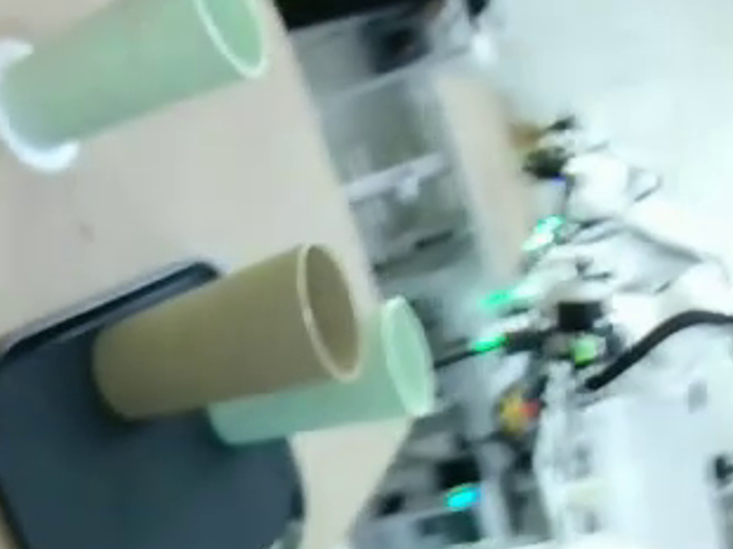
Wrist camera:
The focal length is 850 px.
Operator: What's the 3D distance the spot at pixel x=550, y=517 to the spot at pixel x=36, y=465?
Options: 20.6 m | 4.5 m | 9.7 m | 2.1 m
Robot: 2.1 m
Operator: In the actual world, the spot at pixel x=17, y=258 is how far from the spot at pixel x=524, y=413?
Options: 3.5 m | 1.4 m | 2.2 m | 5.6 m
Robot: 2.2 m
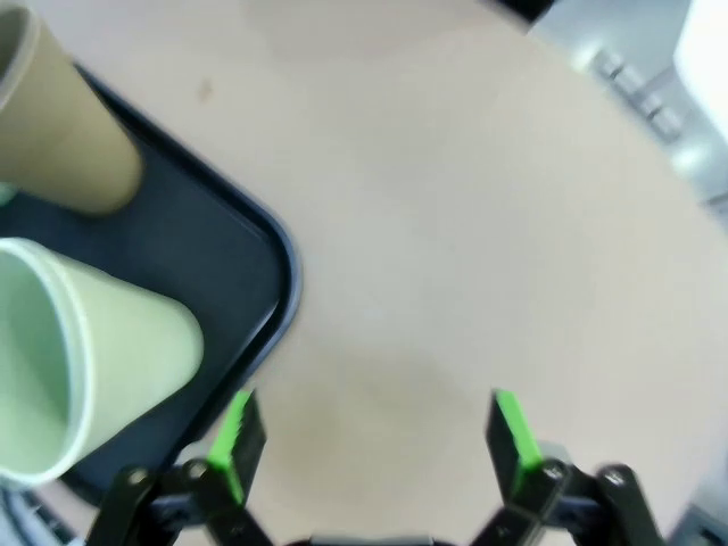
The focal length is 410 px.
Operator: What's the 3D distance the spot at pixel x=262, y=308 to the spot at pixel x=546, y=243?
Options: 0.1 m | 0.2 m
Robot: 0.2 m
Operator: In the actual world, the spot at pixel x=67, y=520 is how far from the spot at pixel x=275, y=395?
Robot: 0.2 m.
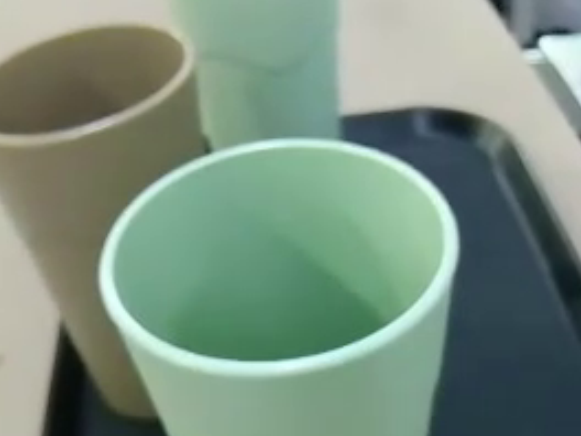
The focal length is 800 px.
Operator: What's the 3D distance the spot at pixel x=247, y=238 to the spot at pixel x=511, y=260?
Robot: 0.2 m.
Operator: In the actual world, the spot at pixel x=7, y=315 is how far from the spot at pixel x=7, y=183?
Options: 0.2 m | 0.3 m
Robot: 0.2 m
